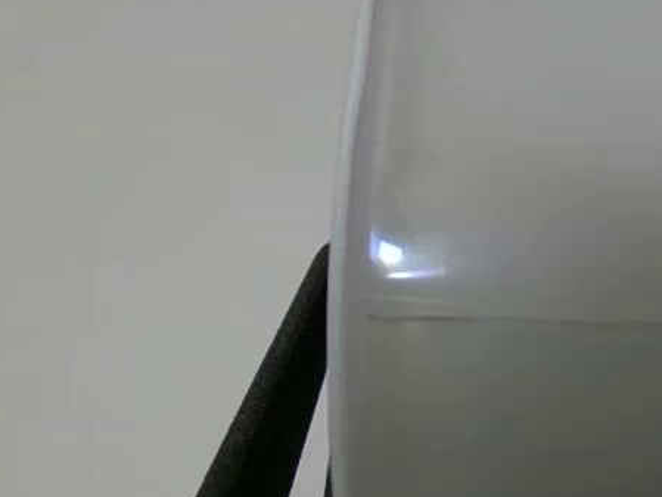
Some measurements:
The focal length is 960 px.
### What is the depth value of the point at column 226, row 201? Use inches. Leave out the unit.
16.1

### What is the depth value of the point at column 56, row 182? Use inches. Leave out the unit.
16.8

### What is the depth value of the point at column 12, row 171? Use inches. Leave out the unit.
17.1

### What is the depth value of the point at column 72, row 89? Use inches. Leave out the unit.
18.4

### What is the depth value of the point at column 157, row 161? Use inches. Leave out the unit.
17.0

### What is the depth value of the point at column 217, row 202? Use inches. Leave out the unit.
16.1

